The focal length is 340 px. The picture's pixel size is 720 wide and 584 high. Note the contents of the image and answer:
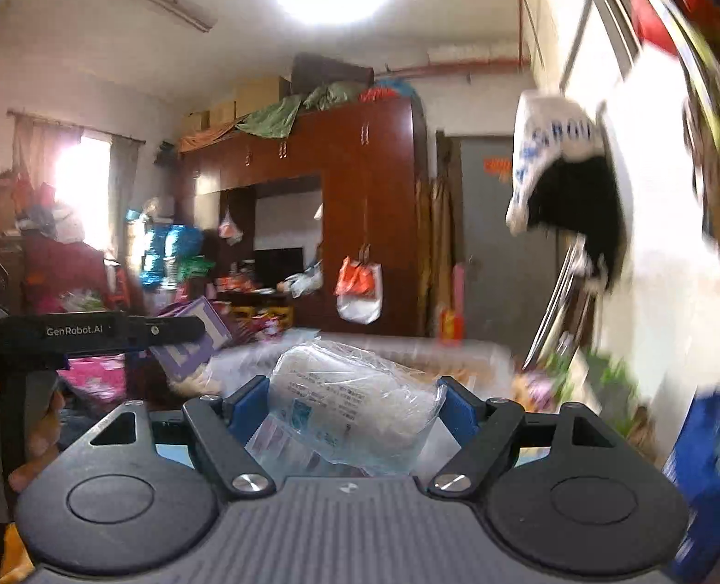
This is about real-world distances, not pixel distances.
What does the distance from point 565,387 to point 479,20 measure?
298.1cm

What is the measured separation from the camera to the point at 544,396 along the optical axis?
97.9cm

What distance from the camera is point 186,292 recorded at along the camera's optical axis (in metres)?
2.92

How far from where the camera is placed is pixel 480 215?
103.63 inches

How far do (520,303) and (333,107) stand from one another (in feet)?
7.41

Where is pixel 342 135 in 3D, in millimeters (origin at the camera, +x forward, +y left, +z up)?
(2663, 143, 1304)

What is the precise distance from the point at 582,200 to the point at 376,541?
1.41 m

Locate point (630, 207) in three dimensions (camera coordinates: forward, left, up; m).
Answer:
(0.928, -0.976, 0.311)

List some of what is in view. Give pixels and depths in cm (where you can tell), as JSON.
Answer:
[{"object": "basket", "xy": [460, 357], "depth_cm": 38.2}, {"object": "blue bag", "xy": [700, 454]}]

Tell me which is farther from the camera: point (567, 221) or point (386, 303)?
point (386, 303)

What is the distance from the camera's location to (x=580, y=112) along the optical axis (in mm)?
1107

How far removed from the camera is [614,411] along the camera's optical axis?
0.59 m

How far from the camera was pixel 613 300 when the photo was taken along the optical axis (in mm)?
1141

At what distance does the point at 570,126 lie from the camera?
1.12 metres

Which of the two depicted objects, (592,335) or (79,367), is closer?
(79,367)

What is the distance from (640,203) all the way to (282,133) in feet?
9.21

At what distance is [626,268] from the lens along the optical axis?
3.305 feet

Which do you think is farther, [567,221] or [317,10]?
[317,10]
